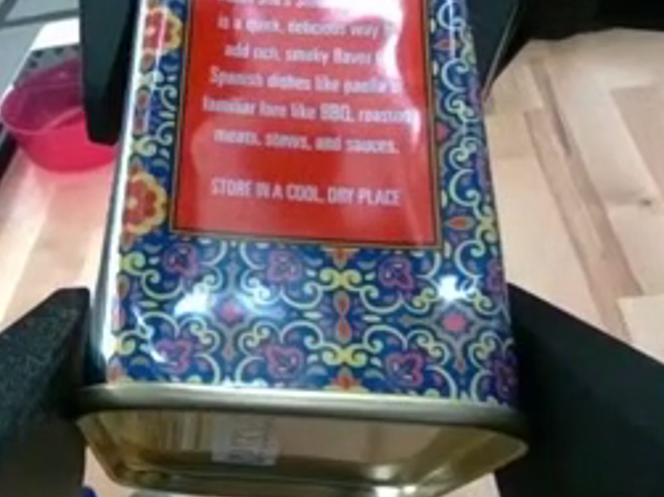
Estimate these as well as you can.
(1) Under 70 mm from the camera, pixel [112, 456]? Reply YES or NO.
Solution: NO
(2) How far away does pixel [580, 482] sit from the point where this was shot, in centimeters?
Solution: 8.3 cm
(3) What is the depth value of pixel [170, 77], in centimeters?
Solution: 9.7 cm
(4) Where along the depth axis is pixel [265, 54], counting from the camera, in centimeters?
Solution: 9.9 cm
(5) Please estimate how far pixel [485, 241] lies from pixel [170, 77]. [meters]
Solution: 0.039 m
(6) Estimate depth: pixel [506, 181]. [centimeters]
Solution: 55.5 cm
